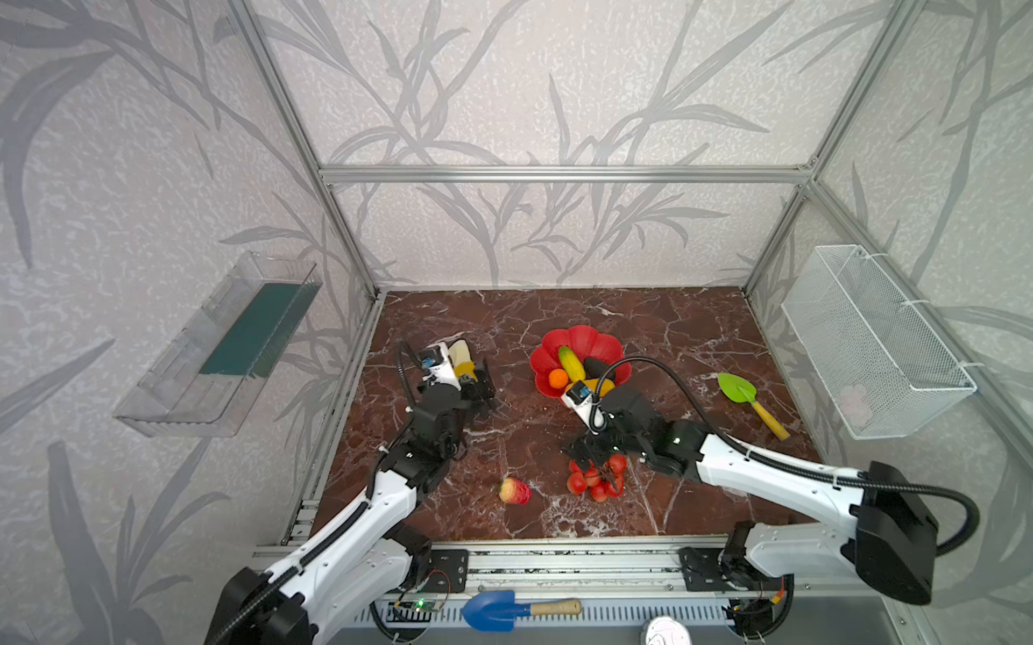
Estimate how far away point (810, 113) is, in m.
0.881
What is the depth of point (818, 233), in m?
0.984
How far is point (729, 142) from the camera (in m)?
0.936
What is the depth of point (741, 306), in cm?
120.3
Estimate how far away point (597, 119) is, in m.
0.892
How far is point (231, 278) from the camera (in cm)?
71.9
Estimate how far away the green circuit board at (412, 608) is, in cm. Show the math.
Actual span: about 9.0 cm
Edges: (387, 608), (438, 608)
Span in the image = 438 - 387 = 51 px
Focal length: about 400 px
Depth = focal length * actual span / span in the image = 400 * 9.0 / 51 = 70.6 cm
